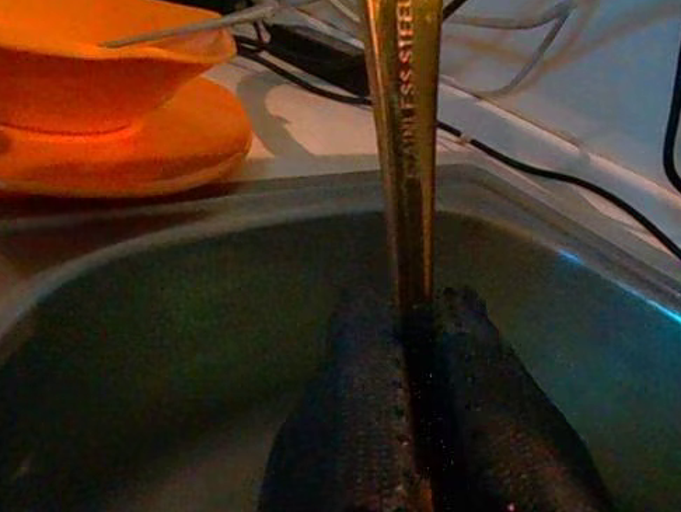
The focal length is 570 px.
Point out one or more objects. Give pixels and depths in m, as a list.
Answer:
- steel utensil [401, 112]: 0.079 m

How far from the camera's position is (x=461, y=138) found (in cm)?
49.1

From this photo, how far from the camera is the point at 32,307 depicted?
0.212 m

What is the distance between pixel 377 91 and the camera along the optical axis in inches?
3.09

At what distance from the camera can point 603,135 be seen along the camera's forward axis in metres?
0.427

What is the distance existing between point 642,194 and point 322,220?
24.9 centimetres

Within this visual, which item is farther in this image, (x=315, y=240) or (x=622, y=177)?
(x=622, y=177)

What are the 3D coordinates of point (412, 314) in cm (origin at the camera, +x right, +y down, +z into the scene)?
(1.1, 0.9, 8.6)

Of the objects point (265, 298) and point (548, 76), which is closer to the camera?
point (265, 298)

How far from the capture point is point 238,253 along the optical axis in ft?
0.965

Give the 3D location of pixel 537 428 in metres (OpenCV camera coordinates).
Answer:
(0.022, 0.020, 0.063)

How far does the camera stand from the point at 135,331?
262 mm

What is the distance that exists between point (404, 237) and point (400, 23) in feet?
0.096

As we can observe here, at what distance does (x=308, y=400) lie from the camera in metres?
0.070

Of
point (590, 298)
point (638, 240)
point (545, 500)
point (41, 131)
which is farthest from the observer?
point (638, 240)

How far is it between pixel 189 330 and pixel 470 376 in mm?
239

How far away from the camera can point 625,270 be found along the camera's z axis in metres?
0.347

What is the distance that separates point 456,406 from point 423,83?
0.043 metres
